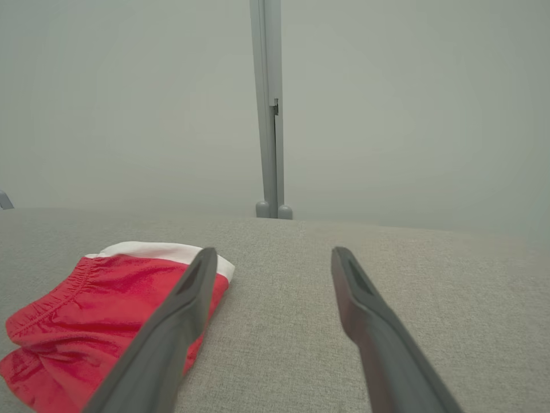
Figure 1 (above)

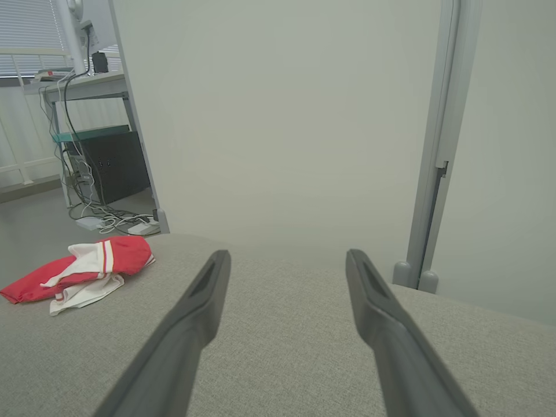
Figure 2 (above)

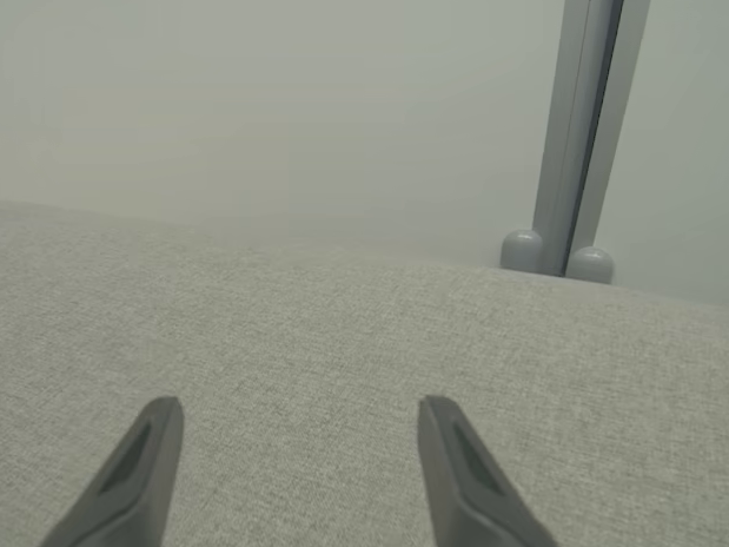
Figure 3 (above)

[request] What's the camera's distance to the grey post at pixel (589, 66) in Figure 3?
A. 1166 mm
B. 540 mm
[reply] B
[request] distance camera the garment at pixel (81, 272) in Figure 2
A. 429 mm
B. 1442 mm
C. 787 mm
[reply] A
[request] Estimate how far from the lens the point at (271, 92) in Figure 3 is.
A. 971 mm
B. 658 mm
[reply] B
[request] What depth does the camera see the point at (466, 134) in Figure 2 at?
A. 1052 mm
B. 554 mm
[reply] B
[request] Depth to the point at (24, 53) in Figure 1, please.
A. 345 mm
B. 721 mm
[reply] B
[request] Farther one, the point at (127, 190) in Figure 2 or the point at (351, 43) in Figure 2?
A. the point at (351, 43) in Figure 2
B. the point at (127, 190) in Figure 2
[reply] B
